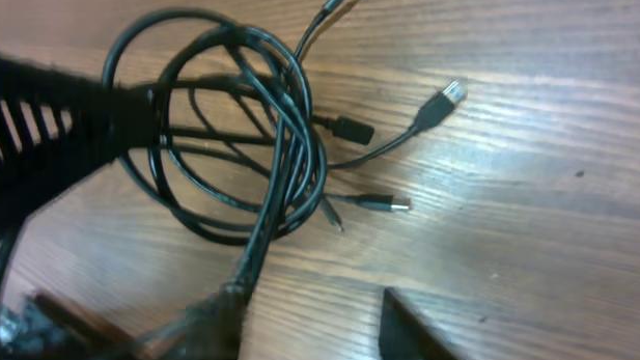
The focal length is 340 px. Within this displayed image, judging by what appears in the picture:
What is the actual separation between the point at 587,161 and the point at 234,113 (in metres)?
0.29

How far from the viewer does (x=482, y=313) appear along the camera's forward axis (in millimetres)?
245

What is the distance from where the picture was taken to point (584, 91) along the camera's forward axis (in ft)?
0.72

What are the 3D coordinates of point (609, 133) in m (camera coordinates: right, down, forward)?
(0.183, -0.030, 0.214)

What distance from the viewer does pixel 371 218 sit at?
0.28 meters

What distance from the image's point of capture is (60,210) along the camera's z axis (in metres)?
0.48

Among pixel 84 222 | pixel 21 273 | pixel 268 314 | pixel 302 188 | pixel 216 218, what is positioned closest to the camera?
pixel 302 188

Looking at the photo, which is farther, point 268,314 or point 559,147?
point 268,314

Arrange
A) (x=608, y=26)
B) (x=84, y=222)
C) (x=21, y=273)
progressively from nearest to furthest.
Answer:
(x=608, y=26)
(x=84, y=222)
(x=21, y=273)

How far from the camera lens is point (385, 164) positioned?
0.904 feet

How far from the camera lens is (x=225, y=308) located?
7.5 centimetres

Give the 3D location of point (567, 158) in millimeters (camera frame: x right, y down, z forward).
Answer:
(164, -14, 223)

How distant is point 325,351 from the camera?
11.76 inches

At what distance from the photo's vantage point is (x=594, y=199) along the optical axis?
0.712 ft

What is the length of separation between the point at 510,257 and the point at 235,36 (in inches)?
8.93

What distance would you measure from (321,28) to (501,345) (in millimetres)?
291

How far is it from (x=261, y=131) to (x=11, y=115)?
0.782 feet

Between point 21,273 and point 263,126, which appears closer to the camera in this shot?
point 263,126

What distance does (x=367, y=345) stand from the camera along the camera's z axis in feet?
0.93

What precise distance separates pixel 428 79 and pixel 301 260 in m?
0.19

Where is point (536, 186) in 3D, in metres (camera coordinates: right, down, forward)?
(0.148, 0.004, 0.230)

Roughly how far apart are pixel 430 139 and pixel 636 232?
13.7 cm

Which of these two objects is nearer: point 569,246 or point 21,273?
point 569,246
